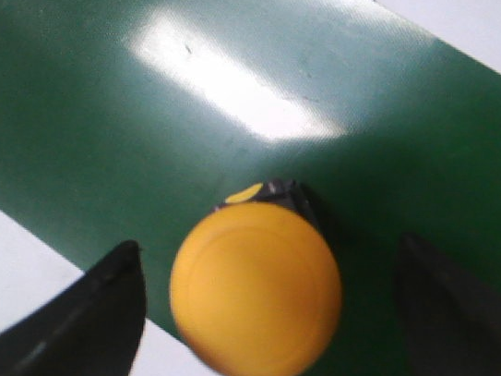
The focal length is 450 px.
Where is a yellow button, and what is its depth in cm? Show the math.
Position in the image: (256, 293)
Edge pixels: (170, 291), (340, 291)
Span in pixels = 340 - 170 = 170 px
Real span ≈ 3.9 cm
Distance from the camera = focal length * real span / span in pixels = 450 * 3.9 / 170 = 10.3 cm
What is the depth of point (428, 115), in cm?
16.8
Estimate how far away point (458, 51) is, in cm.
16.7
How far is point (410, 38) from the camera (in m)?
0.169
